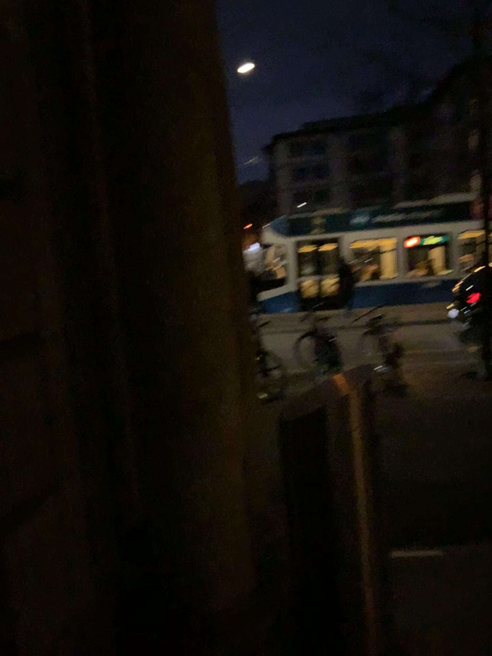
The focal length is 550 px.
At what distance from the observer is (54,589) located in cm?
188

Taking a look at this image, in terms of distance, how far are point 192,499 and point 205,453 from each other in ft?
0.56

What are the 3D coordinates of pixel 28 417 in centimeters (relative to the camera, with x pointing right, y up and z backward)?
(-71, -32, -180)

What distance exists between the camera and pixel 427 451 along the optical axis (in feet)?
15.1

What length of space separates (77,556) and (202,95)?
68.2 inches

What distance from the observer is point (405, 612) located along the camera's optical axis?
2213 mm

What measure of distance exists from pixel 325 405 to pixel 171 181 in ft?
3.04

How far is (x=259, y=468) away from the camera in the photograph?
2.67 meters

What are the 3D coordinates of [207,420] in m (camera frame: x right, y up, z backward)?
(-0.13, -0.35, -1.91)

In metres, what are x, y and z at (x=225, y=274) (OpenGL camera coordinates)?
(-0.07, 0.17, -2.00)

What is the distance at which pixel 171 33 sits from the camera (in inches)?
71.9

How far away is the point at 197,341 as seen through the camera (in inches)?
74.1

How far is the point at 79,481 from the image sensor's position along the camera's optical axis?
6.91ft

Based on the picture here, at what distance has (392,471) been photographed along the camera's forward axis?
4152 mm

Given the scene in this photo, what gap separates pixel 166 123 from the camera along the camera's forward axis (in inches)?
71.1
